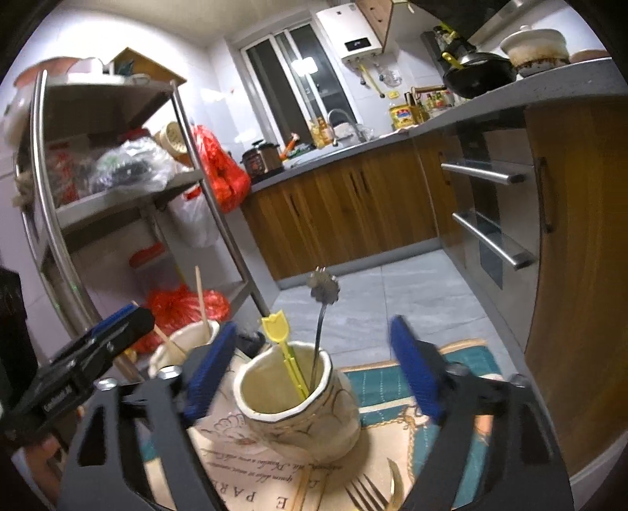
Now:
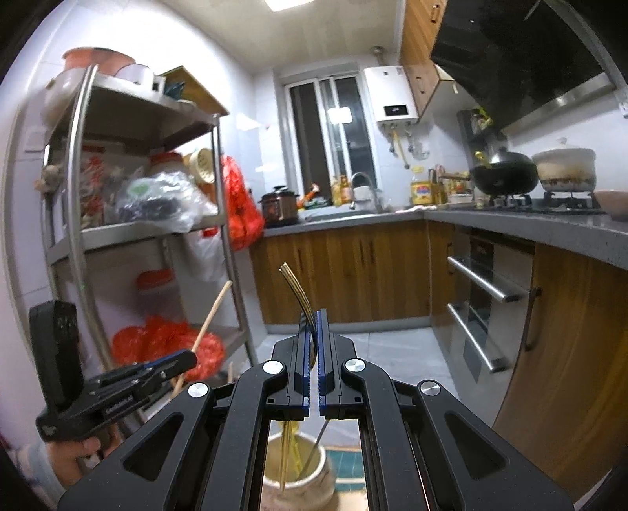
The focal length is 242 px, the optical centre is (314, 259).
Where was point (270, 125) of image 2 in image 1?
[235, 89]
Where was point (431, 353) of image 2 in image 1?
[448, 273]
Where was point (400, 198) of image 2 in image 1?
[382, 127]
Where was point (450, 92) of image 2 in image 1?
[407, 14]
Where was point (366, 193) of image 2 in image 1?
[347, 129]
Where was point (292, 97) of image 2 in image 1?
[250, 58]
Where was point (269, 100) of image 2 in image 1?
[228, 66]
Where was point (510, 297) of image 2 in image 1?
[514, 177]
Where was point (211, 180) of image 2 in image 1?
[185, 149]
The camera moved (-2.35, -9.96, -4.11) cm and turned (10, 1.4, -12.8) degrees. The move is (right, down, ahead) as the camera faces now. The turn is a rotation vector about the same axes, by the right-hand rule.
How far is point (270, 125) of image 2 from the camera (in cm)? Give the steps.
In image 1: (235, 89)
Lens distortion: too large to triangulate
Depth ~ 185.5 cm
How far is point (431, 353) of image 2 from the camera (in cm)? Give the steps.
In image 1: (448, 273)
Lens distortion: too large to triangulate
Depth ~ 120.7 cm
